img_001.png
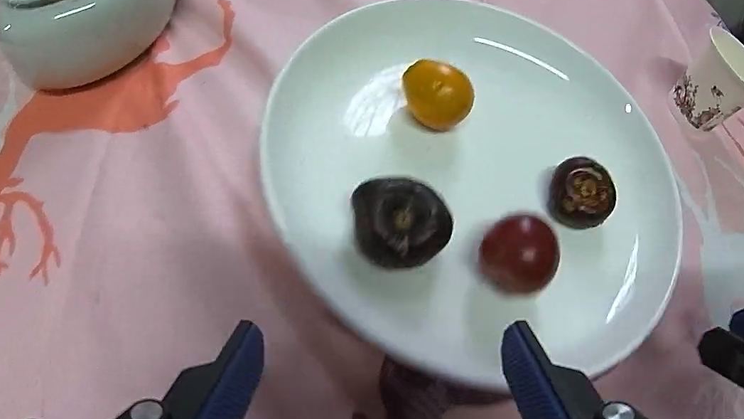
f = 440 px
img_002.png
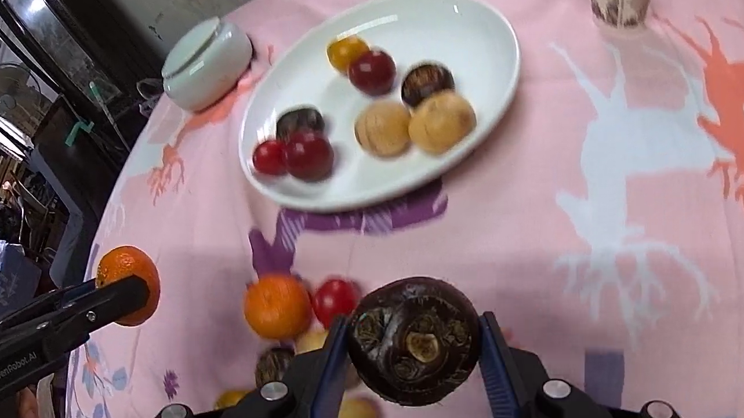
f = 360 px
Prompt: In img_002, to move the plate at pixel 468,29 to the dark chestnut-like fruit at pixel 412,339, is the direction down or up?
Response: down

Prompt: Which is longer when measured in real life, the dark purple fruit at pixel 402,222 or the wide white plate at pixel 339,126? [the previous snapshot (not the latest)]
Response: the wide white plate

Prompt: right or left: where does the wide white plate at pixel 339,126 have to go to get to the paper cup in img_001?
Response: right

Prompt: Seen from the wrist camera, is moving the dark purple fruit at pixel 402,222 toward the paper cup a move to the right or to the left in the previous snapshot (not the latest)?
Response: right

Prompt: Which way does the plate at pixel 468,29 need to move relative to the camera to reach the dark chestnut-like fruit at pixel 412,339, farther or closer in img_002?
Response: closer

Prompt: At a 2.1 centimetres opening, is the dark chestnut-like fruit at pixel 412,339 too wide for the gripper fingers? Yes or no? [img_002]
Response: yes

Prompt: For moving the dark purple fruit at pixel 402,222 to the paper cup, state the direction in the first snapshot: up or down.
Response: up

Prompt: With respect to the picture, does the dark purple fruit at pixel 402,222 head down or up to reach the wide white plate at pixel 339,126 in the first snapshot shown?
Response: up

